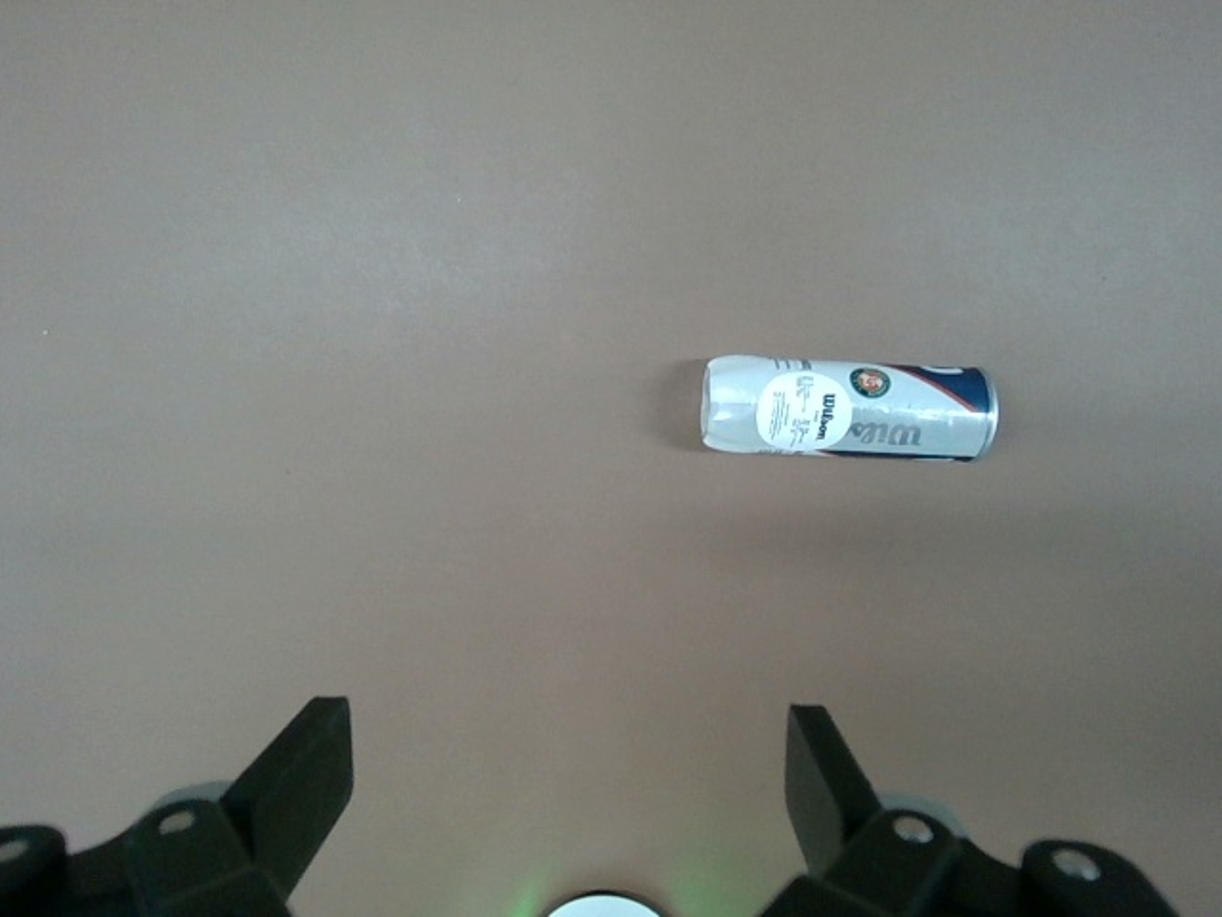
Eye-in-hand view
Before I do anything, I need to know how wide the can is.
(A) 3.7 centimeters
(B) 13.2 centimeters
(C) 7.0 centimeters
(D) 2.0 centimeters
Answer: C
What size is the can along its longest edge?
(A) 47.7 centimeters
(B) 21.8 centimeters
Answer: B
Need depth of the can from the camera.
(A) 54.3 centimeters
(B) 105.0 centimeters
Answer: A
